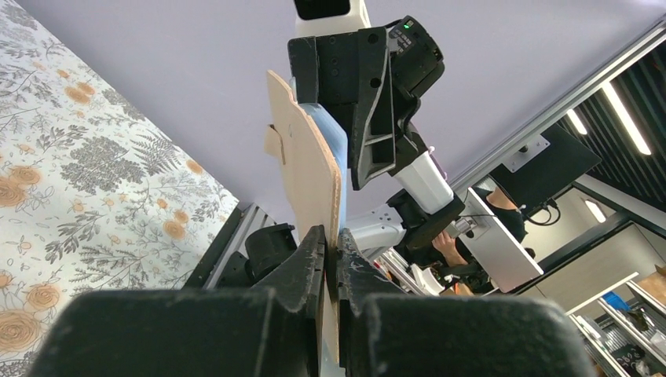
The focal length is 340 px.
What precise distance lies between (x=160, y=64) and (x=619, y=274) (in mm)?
4945

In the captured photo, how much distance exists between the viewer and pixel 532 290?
4.25 meters

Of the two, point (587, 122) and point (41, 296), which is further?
point (587, 122)

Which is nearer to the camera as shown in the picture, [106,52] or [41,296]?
[41,296]

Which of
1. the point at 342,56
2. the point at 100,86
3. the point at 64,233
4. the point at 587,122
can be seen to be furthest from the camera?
the point at 587,122

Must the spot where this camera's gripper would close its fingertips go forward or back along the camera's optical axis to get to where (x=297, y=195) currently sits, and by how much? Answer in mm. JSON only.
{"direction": "forward", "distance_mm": 28}

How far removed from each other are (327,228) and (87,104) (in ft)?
2.17

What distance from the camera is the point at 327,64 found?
25.0cm

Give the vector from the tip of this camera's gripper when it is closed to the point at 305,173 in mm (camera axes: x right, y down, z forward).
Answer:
(-12, -27, 9)

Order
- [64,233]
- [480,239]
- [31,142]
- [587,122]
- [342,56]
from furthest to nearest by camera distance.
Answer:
[587,122] → [480,239] → [31,142] → [64,233] → [342,56]

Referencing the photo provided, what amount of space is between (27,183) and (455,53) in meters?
0.75

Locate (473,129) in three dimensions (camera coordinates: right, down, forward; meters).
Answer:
(0.316, -0.143, 0.764)

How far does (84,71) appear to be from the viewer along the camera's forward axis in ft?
2.15

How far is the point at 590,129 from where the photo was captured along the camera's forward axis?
406.6cm

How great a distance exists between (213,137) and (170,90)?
131 millimetres

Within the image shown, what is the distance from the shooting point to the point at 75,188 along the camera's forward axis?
0.46m

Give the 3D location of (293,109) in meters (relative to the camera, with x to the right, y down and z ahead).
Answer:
(-0.020, -0.041, 0.167)

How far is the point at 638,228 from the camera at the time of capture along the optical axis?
13.359 ft

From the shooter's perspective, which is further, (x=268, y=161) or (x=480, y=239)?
(x=480, y=239)

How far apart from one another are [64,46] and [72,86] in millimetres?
126

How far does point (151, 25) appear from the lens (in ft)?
2.25

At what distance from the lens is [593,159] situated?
2.647ft

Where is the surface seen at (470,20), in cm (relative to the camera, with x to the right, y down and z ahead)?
(27.3, -34.5, 67.4)

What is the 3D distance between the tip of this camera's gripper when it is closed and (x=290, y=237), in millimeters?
370

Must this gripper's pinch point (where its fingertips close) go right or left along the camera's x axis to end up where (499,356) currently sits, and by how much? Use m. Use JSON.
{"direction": "right", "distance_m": 0.017}

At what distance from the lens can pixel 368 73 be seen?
0.763 ft

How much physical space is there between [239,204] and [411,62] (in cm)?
60.4
